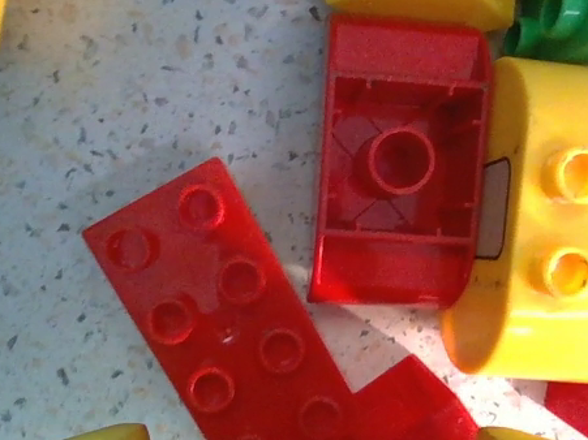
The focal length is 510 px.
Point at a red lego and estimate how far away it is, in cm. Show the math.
Position in the image: (406, 104)
Endpoints: (391, 303), (412, 22)
Apparent size = √((412 - 391)² + (303 - 22)²) = 282 px
Real size ≈ 5.6 cm
Depth = focal length × real size / apparent size = 510 × 5.6 / 282 = 10.1 cm
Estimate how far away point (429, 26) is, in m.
0.10
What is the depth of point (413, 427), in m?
0.10
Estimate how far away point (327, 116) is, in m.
0.10
